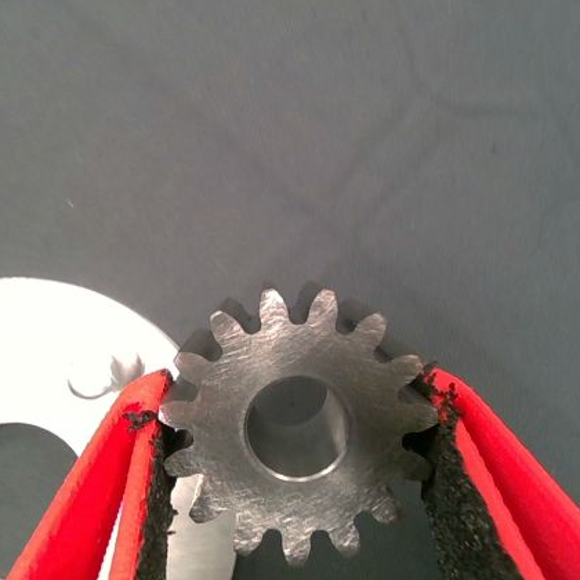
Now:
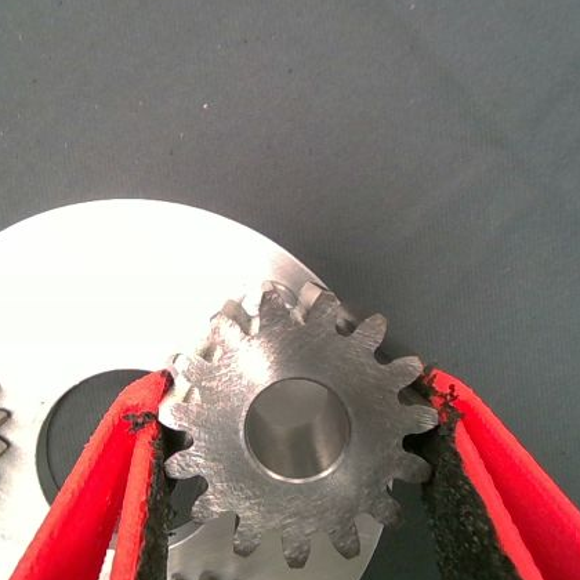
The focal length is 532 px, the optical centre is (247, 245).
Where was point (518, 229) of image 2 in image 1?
[332, 280]
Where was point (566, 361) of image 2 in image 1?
hidden
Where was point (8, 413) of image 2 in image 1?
out of view
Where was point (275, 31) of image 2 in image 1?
[122, 142]
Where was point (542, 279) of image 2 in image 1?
hidden
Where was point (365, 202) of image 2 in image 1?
[202, 268]
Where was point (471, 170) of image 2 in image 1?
[287, 234]
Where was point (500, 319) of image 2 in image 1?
hidden
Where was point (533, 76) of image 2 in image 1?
[328, 156]
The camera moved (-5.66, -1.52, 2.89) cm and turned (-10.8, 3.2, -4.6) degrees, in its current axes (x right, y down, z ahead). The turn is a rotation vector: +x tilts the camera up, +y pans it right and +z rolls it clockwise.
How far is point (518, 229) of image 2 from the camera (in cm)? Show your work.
In image 1: (332, 280)
Lens distortion: small
With the camera's turn undone = (332, 280) rotated by (10.8, -3.2, 4.6) degrees = (303, 185)
Disparity in x = 303 - 518 = -215 px
Pixels from centre = 303 - 247 = 56 px
Depth = (focal length * move right - pixels from centre * move ahead) / disparity = (532 * (-5.66) - 56 * 2.89) / (-215) = (-3011.12 - 161.84) / (-215) = -3172.96 / (-215) = 14.8 cm
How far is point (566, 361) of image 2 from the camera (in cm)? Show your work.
In image 1: hidden, so can't triangulate
Depth by eye: about 14.8 cm
